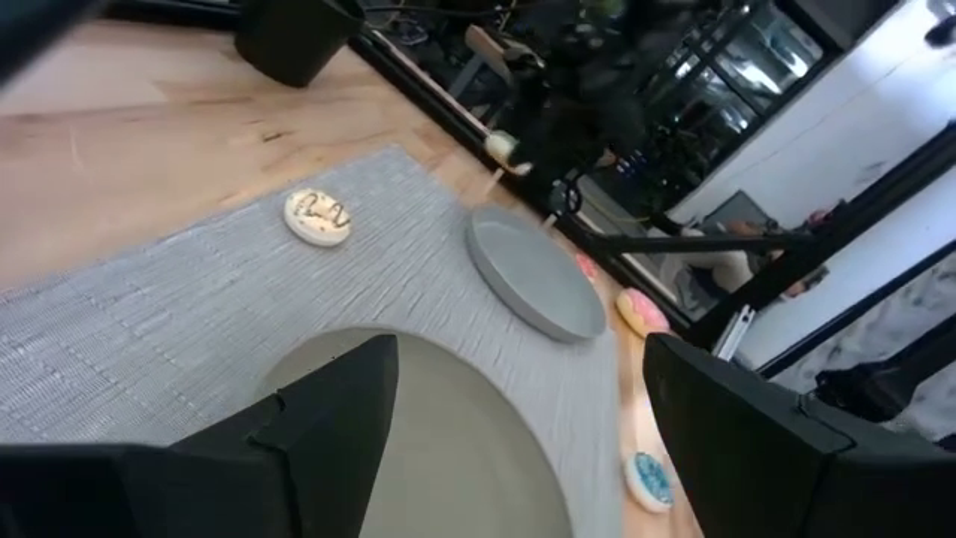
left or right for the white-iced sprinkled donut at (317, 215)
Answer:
Left
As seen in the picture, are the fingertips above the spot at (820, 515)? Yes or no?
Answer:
Yes
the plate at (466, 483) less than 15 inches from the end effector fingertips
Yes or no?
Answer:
Yes
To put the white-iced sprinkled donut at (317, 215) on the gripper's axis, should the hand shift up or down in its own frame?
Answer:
Down
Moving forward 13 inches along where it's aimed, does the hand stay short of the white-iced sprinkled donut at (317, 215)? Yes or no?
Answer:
No
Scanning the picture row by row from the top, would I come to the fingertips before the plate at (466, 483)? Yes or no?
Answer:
Yes
